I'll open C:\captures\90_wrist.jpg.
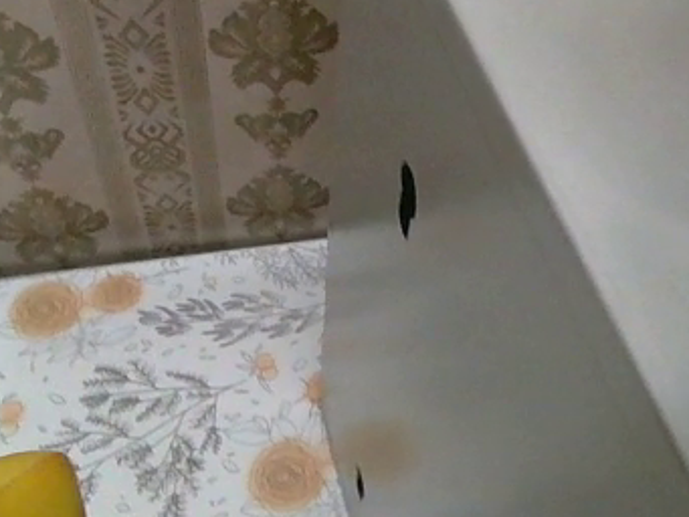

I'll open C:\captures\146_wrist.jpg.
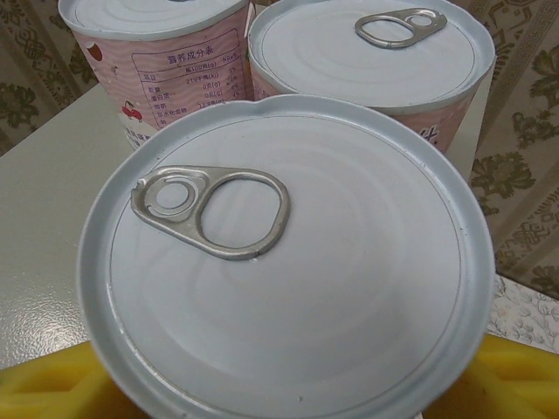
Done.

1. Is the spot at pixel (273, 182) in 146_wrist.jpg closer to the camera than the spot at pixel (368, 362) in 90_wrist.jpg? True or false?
True
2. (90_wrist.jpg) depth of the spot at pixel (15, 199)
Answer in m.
0.492 m
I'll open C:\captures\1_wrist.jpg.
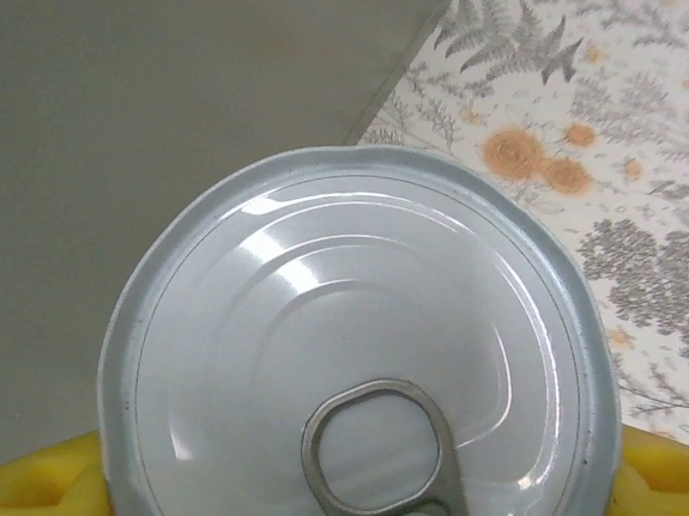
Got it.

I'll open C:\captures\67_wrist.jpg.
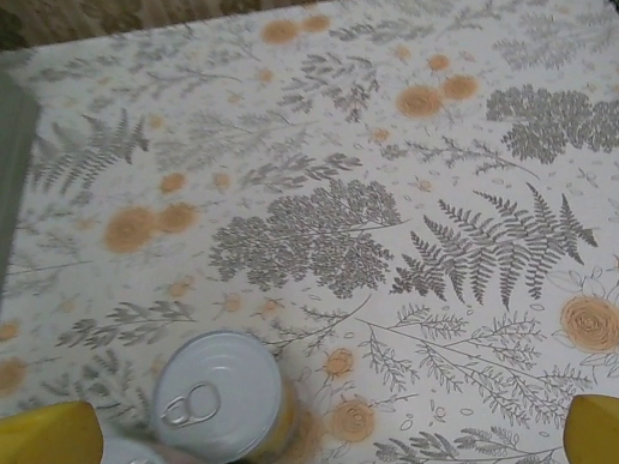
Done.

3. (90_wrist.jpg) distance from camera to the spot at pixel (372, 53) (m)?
0.211 m
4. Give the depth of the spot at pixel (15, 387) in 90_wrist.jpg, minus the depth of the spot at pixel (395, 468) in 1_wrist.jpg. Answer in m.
0.415 m
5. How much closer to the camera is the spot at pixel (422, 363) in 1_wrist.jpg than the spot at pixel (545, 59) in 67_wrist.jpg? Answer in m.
0.366 m
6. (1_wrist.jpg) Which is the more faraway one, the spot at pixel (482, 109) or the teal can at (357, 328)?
The spot at pixel (482, 109)
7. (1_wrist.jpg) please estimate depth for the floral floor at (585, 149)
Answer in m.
0.349 m
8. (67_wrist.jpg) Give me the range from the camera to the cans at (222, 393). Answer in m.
0.264 m
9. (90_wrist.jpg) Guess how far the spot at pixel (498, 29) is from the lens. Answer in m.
0.144 m
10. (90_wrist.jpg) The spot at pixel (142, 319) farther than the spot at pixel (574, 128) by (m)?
0.377 m
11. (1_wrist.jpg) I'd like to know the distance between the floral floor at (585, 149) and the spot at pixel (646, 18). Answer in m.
0.150 m
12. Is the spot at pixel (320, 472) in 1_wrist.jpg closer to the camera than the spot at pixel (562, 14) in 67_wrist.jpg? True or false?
True
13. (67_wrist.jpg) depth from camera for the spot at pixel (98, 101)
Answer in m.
0.494 m
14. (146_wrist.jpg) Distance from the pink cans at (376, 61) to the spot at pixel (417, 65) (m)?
0.012 m
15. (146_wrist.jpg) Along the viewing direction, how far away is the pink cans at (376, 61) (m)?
0.100 m
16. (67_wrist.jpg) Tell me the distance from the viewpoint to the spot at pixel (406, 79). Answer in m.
0.450 m
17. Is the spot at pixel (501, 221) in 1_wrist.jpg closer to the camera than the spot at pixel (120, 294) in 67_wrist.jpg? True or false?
True
